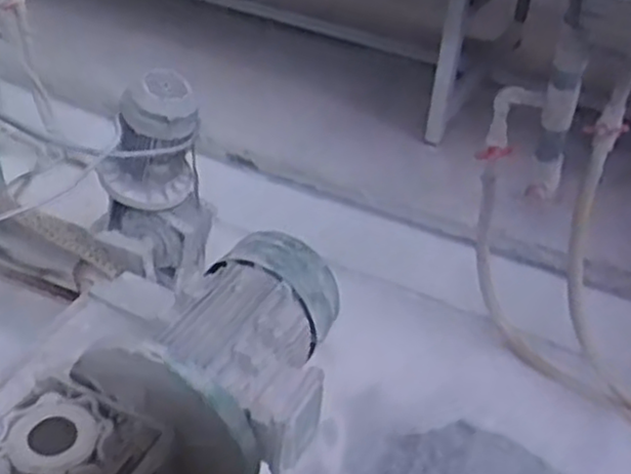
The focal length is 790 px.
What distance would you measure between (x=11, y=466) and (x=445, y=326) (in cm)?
120.2

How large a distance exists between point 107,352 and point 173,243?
3.097 feet

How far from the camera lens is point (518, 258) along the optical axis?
189.5 centimetres

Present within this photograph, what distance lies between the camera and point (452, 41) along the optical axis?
204.1 cm

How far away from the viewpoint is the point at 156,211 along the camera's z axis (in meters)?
1.573

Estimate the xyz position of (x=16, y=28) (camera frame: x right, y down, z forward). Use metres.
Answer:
(-0.771, -0.538, 2.022)

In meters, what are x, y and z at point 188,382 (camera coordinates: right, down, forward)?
(-0.103, 0.118, 0.644)

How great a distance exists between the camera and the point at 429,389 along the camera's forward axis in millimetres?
1726

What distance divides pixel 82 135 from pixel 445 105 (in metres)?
1.024

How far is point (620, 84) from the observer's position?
128.4cm

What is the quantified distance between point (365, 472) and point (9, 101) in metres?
1.493

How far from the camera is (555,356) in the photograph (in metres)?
1.777

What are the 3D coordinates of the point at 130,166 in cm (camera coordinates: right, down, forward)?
(-35.7, -13.6, 152.1)

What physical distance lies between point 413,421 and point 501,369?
221 mm

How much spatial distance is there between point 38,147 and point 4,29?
0.330m

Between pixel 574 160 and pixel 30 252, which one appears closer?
pixel 574 160

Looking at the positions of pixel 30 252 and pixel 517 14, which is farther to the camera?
pixel 517 14

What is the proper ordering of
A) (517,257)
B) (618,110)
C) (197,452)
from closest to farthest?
1. (197,452)
2. (618,110)
3. (517,257)

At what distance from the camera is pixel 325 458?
1574mm

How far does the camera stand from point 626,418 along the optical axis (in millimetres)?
1720

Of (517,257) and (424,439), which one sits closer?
(424,439)

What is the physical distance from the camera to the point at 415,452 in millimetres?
1639

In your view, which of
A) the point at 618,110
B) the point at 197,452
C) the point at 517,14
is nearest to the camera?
the point at 197,452
